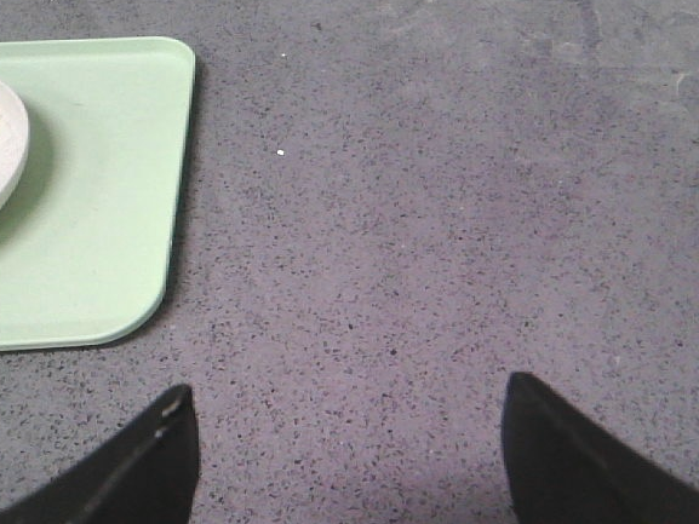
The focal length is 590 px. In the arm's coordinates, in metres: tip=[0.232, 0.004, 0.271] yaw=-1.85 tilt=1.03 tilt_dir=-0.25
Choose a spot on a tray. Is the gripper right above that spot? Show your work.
Tray: pixel (95, 226)
Going straight down, the gripper lands: below the picture
Gap right in the picture: about -0.164 m
Gap up in the picture: about 0.192 m
Picture right, in the arm's axes = (cos(yaw), sin(yaw)) = (cos(-1.85), sin(-1.85)) = (-0.276, -0.961)
Picture up, in the arm's axes = (-sin(yaw), cos(yaw)) = (0.961, -0.276)
Move = gap right * picture right + gap up * picture up = -0.164 * (-0.276, -0.961) + 0.192 * (0.961, -0.276) = (0.230, 0.105) m
New position = tip + move = (0.232, 0.004) + (0.230, 0.105) = (0.462, 0.109) m
Distance to move = sqrt(0.230^2 + 0.105^2) = 0.253 m
Lined up (within 0.02 m)? 0.253 >= 0.02, so no
